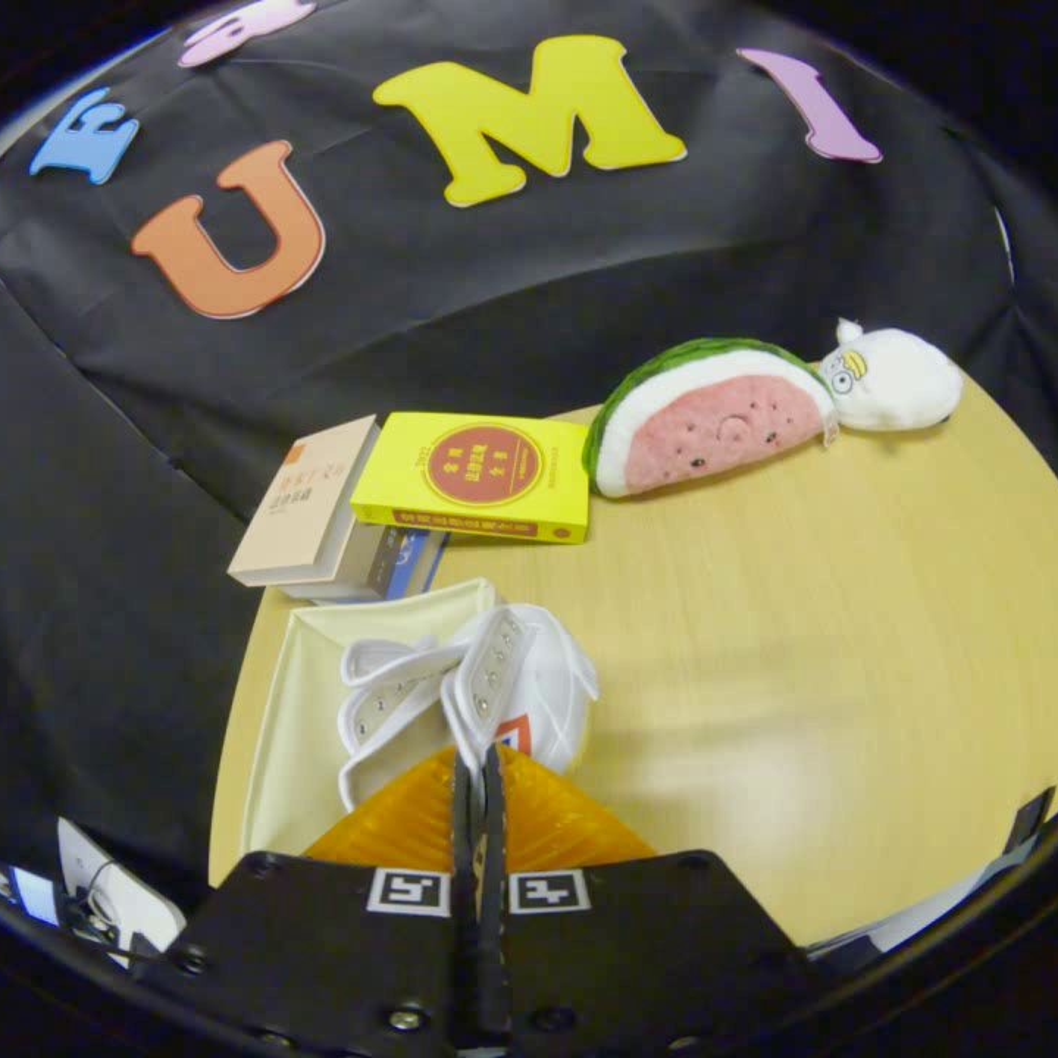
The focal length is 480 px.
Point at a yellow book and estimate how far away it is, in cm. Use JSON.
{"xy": [481, 475], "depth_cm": 53.7}
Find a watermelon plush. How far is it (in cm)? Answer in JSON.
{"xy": [722, 401], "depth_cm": 42.9}
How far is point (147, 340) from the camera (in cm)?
63.0
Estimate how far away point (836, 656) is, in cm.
32.4
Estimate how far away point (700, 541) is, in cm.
46.6
